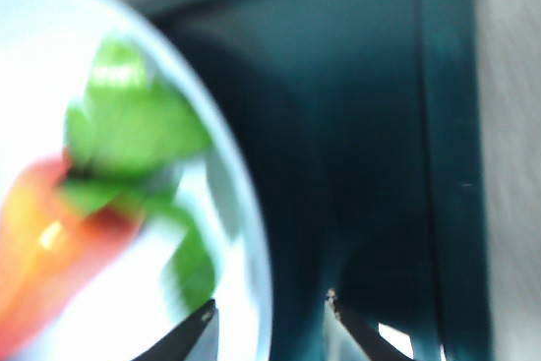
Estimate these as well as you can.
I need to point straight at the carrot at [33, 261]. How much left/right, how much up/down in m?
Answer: left: 0.075 m, up: 0.012 m
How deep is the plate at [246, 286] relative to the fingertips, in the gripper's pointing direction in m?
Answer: 0.025 m
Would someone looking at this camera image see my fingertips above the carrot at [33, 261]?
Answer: no
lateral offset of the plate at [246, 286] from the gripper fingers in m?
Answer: left: 0.010 m
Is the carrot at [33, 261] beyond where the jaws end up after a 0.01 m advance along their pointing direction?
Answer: yes
